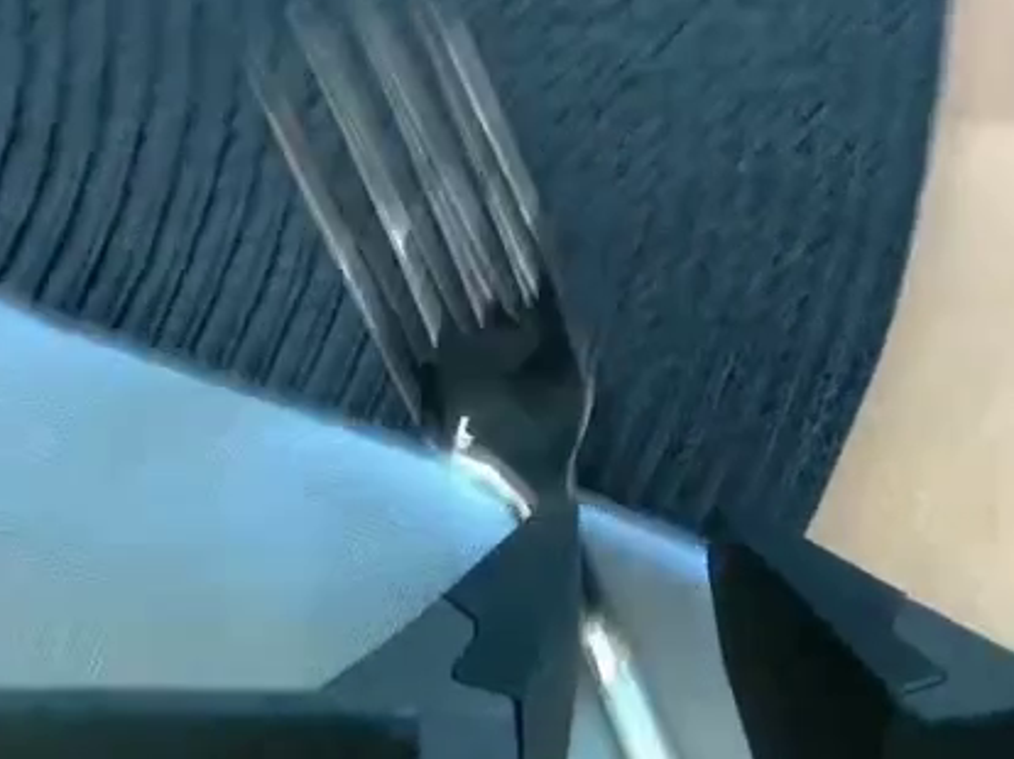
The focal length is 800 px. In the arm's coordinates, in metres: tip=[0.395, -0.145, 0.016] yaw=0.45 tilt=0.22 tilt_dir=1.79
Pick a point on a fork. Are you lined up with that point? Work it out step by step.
Fork: at (456, 275)
Spot straight below the gripper: (657, 542)
Error right in the picture: about -0.027 m
Error up in the picture: about 0.036 m
Picture right, in the arm's axes = (cos(yaw), sin(yaw)) = (cos(0.45), sin(0.45)) = (0.900, 0.435)
Picture up, in the arm's axes = (-sin(yaw), cos(yaw)) = (-0.435, 0.900)
Move = error right * picture right + error up * picture up = -0.027 * (0.900, 0.435) + 0.036 * (-0.435, 0.900) = (-0.040, 0.021) m
Goal = tip + move = (0.395, -0.145) + (-0.040, 0.021) = (0.355, -0.124) m
Distance to move = sqrt((-0.040)^2 + 0.021^2) = 0.045 m
Lined up (within 0.02 m)? 0.045 >= 0.02, so no
